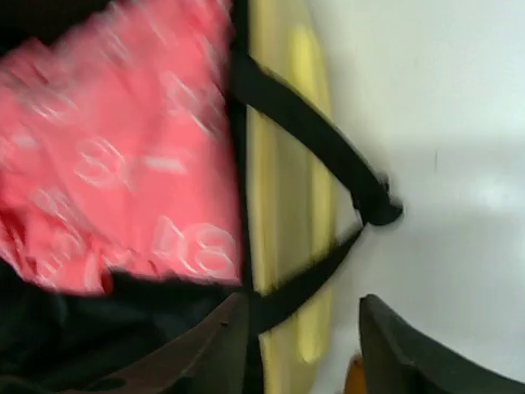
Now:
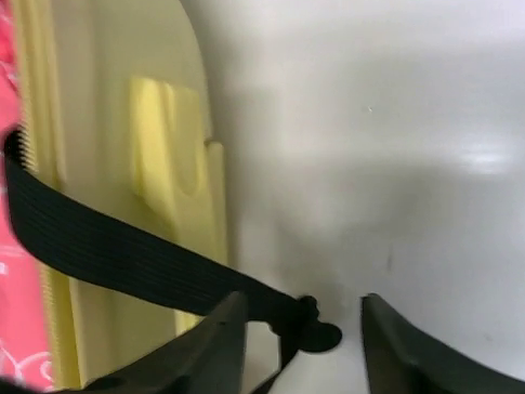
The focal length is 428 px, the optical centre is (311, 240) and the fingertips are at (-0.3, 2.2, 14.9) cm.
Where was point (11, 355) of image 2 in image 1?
[176, 228]
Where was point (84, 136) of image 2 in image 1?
[275, 50]
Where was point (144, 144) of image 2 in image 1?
[299, 60]
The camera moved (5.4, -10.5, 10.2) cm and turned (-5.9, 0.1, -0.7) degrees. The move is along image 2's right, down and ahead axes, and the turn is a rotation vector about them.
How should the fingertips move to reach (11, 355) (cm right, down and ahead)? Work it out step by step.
In image 1: (176, 228)
Lens distortion: small
Without the rotation = (176, 228) rotated by (5.9, -0.1, 0.7) degrees = (174, 182)
Disparity in y = 182 − 355 = -173 px
Pixels from centre = 182 − 240 = -58 px
Depth = (focal length × move down − pixels from centre × move ahead) / disparity = (428 × (-10.5) − (-58) × 10.2) / (-173) = (-4494 − (-591.6)) / (-173) = -3902.4 / (-173) = 22.6 cm
Right of the camera ≈ -16.1 cm
Down from the camera ≈ 6.2 cm
From the fingertips = (right, down, depth) − fingertips = (-16.1, 6.2, 22.6) − (-0.3, 2.2, 14.9) = (-15.8, 4.0, 7.7) cm
Would the fingertips close on that exact spot? no
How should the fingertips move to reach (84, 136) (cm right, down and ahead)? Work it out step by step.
In image 1: (275, 50)
Lens distortion: small
Without the rotation = (275, 50) rotated by (5.9, -0.1, 0.7) degrees = (275, -6)
Disparity in x = 275 − 84 = 191 px
Pixels from centre = 275 − 311 = -36 px
Depth = (focal length × move right − pixels from centre × move ahead) / disparity = (428 × 5.4 − (-36) × 10.2) / 191 = (2311.2 − (-367.2)) / 191 = 2678.4 / 191 = 14.0 cm
Right of the camera = (x − centre x) × depth / focal length = (84 − 311) × 14.0 / 428 = -7.4 cm
Down from the camera = (y − centre y) × depth / focal length = (136 − 240) × 14.0 / 428 = -3.4 cm
From the fingertips = (right, down, depth) − fingertips = (-7.4, -3.4, 14.0) − (-0.3, 2.2, 14.9) = (-7.1, -5.6, -0.9) cm
Would the fingertips close on that exact spot? no
